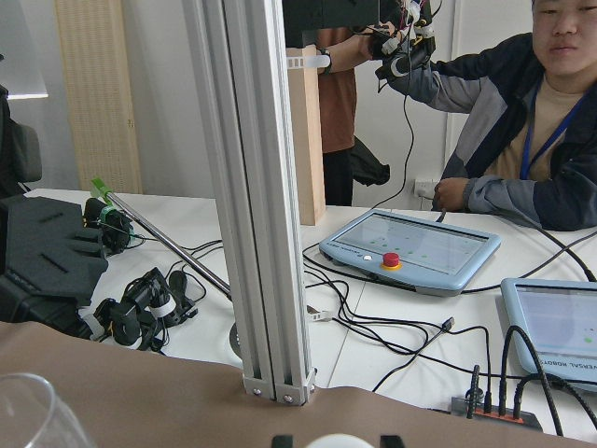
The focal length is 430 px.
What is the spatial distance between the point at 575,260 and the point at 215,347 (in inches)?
25.53

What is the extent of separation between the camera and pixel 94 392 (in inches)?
18.03

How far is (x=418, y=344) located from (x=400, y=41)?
25.11 inches

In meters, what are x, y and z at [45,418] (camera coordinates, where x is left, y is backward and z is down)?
(0.114, -0.192, 0.088)

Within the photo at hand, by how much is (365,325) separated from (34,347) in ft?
1.499

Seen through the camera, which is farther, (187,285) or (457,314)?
(187,285)

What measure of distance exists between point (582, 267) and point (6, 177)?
2589 mm

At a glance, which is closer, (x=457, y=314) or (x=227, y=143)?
(x=227, y=143)

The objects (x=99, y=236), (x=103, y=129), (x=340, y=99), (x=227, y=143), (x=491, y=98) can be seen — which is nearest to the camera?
(x=227, y=143)

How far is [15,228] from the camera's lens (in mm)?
704

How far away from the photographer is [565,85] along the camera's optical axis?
976mm

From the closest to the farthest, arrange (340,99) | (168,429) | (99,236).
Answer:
(168,429), (99,236), (340,99)

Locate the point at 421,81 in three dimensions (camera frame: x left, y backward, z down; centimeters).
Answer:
(-37.2, -131.9, -43.1)

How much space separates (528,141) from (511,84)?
15.7 centimetres

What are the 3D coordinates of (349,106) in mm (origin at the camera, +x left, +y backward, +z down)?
(-147, -1276, -343)

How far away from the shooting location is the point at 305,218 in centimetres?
103.1

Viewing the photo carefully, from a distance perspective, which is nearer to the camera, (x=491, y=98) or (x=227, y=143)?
(x=227, y=143)

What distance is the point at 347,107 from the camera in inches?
49.98

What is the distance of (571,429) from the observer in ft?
1.591

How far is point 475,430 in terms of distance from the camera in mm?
379

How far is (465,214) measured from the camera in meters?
1.015

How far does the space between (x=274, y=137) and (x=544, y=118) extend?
0.963m

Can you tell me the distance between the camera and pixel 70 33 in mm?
2288
